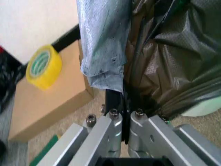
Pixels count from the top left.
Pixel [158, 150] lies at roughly 2.8in from the camera.
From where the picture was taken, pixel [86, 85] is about 13.8in away.
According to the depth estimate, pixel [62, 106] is 13.8in from the camera.
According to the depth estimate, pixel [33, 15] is 16.3in from the camera.
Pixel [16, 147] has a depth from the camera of 15.8in.
